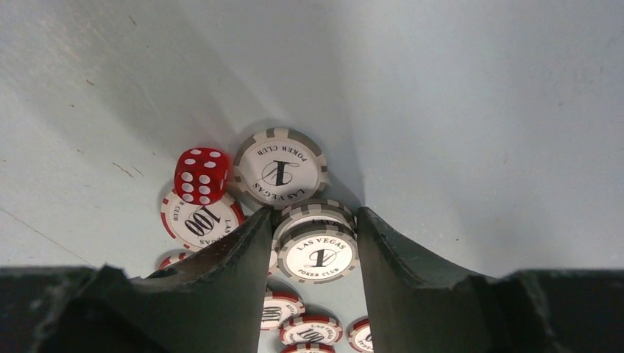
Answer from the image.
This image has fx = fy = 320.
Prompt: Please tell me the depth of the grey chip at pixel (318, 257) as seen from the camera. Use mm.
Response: Maybe 148 millimetres.

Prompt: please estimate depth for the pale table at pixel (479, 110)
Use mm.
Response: Looks like 122 millimetres.

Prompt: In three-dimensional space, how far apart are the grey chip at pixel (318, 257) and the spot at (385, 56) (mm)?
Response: Best guess: 91 millimetres.

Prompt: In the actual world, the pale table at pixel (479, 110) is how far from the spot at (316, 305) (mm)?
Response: Close to 137 millimetres.

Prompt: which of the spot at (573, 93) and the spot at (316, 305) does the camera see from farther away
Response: That would be the spot at (316, 305).

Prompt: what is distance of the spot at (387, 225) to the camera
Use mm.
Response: Close to 117 millimetres.

